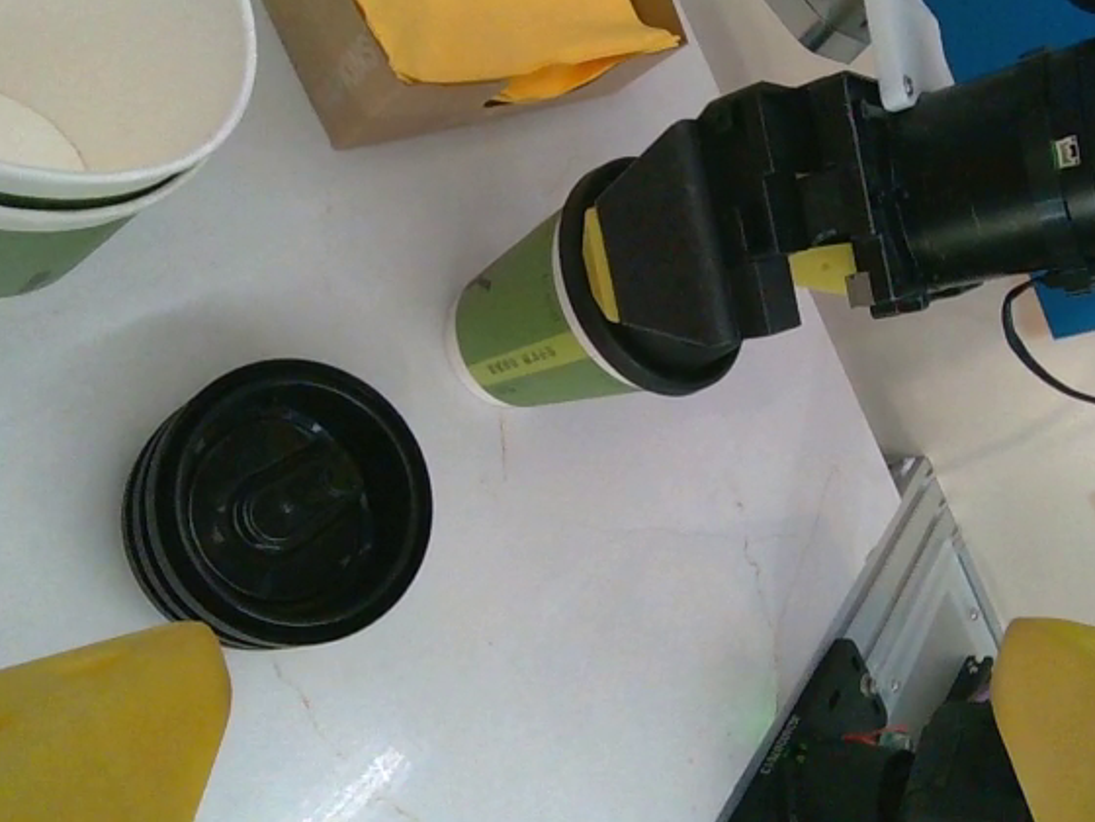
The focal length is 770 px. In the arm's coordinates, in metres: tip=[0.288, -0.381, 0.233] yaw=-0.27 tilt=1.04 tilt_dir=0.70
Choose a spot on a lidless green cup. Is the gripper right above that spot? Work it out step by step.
Lidless green cup: at (530, 341)
Spot straight below the gripper: (140, 657)
Error right in the image ≈ 0.097 m
Error up in the image ≈ 0.111 m
Image right, in the arm's axes = (cos(yaw), sin(yaw)) = (cos(-0.27), sin(-0.27)) = (0.964, -0.267)
Image up, in the arm's axes = (-sin(yaw), cos(yaw)) = (0.267, 0.964)
Move = error right * image right + error up * image up = 0.097 * (0.964, -0.267) + 0.111 * (0.267, 0.964) = (0.123, 0.081) m
New position = tip + move = (0.288, -0.381) + (0.123, 0.081) = (0.411, -0.300) m
Distance to move = sqrt(0.123^2 + 0.081^2) = 0.147 m
Lined up (within 0.02 m)? 0.147 >= 0.02, so no
